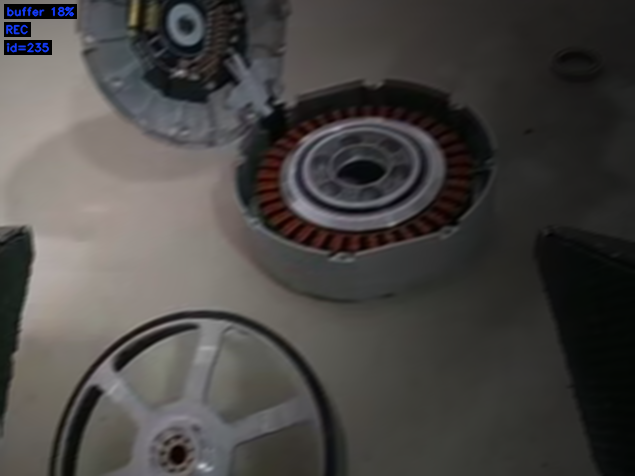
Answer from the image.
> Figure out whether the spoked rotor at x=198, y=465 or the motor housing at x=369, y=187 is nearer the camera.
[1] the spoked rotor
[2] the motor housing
1
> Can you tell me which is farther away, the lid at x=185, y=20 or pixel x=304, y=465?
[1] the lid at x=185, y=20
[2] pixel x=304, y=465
1
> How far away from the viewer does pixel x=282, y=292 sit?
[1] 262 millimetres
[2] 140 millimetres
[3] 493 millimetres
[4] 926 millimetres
1
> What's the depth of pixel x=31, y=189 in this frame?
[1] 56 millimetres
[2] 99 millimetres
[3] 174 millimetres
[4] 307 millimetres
4
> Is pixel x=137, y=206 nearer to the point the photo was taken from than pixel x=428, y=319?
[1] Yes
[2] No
2
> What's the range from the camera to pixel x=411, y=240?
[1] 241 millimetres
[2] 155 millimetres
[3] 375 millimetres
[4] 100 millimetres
1
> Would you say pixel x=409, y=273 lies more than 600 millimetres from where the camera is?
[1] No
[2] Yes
1
